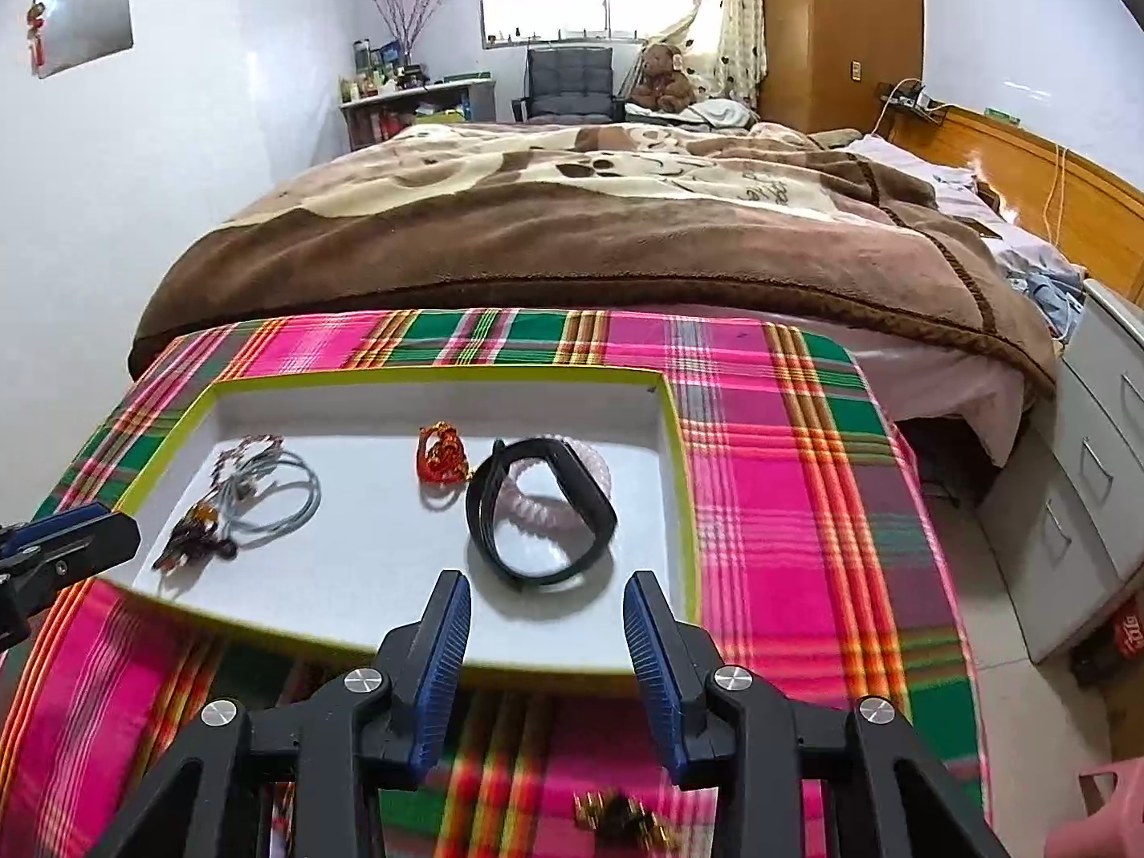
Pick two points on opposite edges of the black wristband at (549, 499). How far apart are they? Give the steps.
True span ~ 5.4 cm
Opposite edges: (478, 550), (589, 471)
Apparent span = sqrt((589 - 478)**2 + (550 - 471)**2) = 136 px
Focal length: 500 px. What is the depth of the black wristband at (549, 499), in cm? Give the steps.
Depth = focal length * true span / apparent span = 500 * 5.4 / 136 = 19.9 cm
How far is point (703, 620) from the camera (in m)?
0.180
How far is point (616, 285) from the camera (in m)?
0.594
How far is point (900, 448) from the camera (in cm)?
24.0
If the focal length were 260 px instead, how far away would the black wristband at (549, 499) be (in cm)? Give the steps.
Depth = focal length * true span / apparent span = 260 * 5.4 / 136 = 10.3 cm
